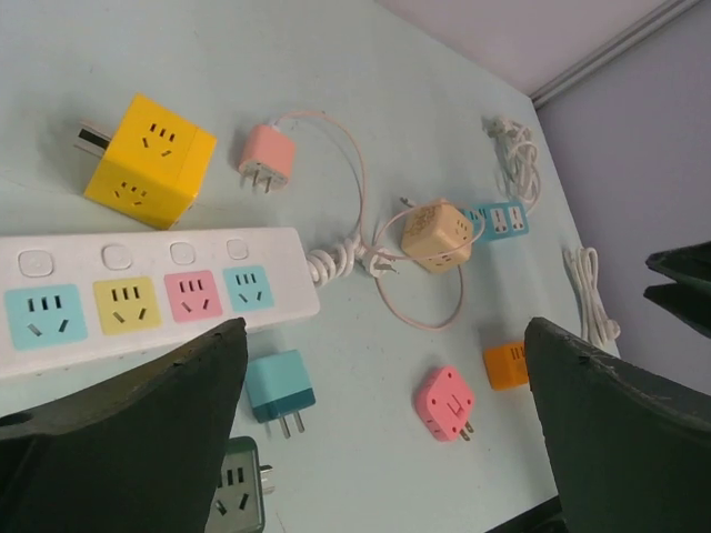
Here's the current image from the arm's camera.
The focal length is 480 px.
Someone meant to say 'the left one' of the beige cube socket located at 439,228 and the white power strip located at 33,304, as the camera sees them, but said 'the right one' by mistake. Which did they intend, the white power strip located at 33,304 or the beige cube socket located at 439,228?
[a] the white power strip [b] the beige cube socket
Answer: a
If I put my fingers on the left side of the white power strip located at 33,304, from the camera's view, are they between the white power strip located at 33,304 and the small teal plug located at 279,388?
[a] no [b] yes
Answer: a
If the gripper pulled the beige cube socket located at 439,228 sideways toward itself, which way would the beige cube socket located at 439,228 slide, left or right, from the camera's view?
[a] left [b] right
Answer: a
